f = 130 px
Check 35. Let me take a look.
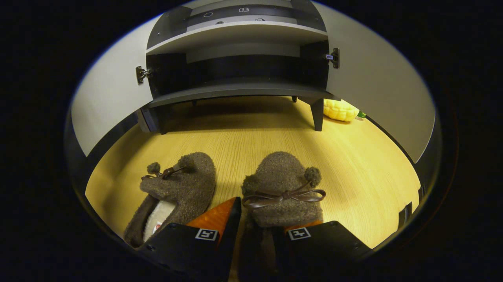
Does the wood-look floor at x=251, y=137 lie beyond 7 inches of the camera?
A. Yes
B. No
A
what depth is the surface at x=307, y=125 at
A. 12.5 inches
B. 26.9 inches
A
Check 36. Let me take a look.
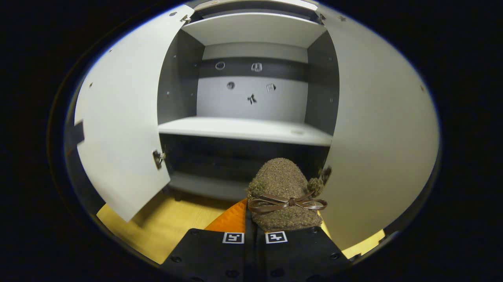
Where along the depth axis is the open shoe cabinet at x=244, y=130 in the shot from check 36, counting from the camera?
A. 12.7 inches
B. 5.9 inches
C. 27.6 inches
A
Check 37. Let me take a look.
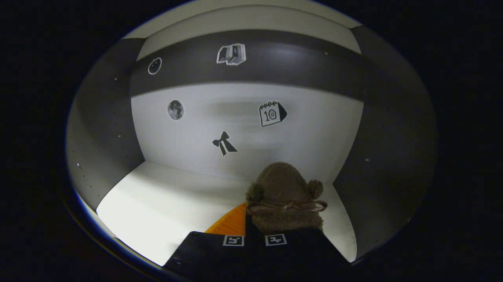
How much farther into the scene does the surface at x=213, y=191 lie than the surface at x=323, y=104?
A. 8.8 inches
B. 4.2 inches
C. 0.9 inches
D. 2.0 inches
D
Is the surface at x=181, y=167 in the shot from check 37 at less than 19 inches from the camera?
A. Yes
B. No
A
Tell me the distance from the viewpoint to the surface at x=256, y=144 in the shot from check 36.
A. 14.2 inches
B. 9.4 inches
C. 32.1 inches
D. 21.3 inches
D
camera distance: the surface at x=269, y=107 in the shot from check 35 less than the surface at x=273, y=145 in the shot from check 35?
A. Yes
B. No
B
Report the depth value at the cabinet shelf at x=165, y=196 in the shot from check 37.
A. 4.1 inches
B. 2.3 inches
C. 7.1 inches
C
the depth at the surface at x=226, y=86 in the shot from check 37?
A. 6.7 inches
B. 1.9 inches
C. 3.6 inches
A
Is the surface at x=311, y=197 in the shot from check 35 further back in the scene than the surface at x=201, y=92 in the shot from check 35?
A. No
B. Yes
A
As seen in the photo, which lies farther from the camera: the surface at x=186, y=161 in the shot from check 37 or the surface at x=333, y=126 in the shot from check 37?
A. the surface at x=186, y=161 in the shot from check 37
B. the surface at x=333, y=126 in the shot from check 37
A
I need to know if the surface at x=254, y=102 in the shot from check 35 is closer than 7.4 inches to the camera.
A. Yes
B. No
B
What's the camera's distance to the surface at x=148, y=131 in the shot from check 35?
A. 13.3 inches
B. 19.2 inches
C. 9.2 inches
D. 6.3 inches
A
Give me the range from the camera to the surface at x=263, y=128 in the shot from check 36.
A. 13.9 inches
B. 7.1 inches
A
